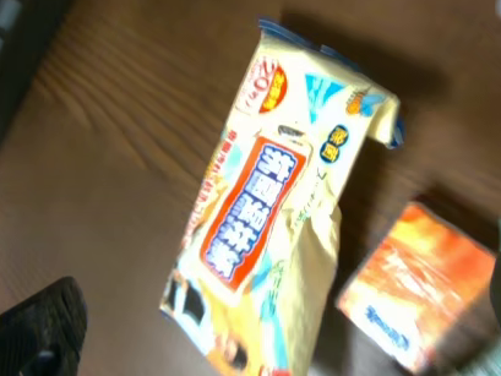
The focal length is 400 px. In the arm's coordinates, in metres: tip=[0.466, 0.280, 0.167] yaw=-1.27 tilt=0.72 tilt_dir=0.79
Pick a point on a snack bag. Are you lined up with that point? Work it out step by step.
Snack bag: pixel (250, 279)
Going straight down, the gripper lands at: (369, 261)
Error right in the picture ≈ -0.057 m
Error up in the picture ≈ -0.009 m
Picture right, in the arm's axes = (cos(yaw), sin(yaw)) = (cos(-1.27), sin(-1.27)) = (0.296, -0.955)
Picture up, in the arm's axes = (-sin(yaw), cos(yaw)) = (0.955, 0.296)
Move = error right · picture right + error up · picture up = -0.057 · (0.296, -0.955) + (-0.009) · (0.955, 0.296) = (-0.025, 0.052) m
New position = tip + move = (0.466, 0.280) + (-0.025, 0.052) = (0.441, 0.332) m
Length of the move = √((-0.025)² + 0.052²) = 0.058 m
Lined up (within 0.02 m)? 0.058 ≥ 0.02, so no
